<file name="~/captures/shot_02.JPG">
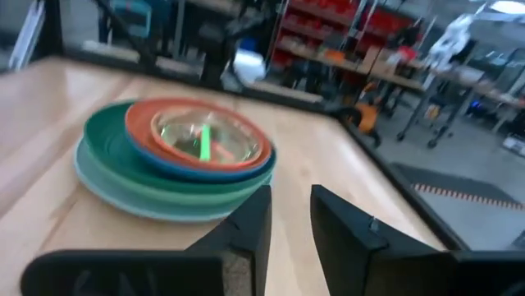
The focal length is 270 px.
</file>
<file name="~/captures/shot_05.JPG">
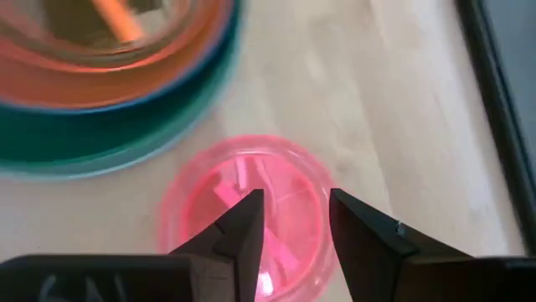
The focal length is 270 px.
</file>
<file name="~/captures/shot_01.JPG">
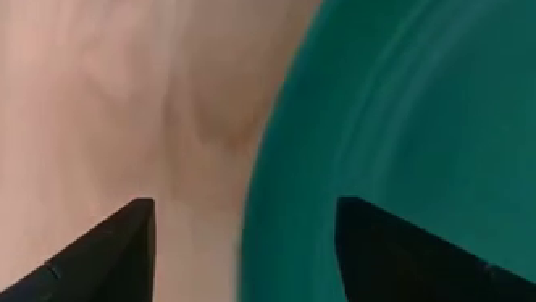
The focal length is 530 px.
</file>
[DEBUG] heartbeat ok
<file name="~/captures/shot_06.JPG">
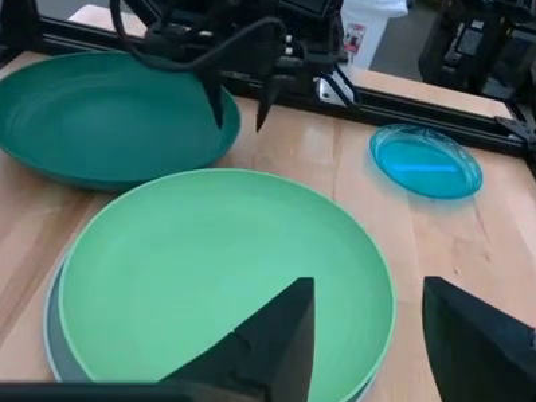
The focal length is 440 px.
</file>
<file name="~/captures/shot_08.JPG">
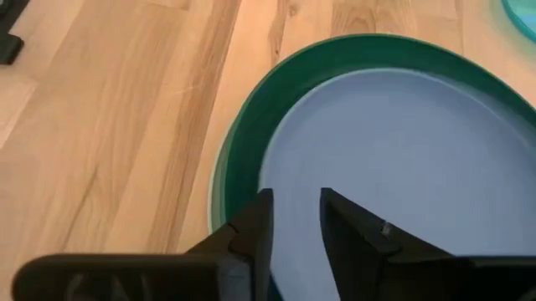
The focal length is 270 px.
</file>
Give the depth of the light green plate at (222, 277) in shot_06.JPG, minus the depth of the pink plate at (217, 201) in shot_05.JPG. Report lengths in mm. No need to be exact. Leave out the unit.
139

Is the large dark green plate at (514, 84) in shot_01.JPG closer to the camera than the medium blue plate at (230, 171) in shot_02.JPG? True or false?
true

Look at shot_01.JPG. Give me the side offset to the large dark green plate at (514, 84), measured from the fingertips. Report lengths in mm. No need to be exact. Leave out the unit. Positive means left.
-71

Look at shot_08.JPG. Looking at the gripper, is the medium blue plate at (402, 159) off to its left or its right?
right

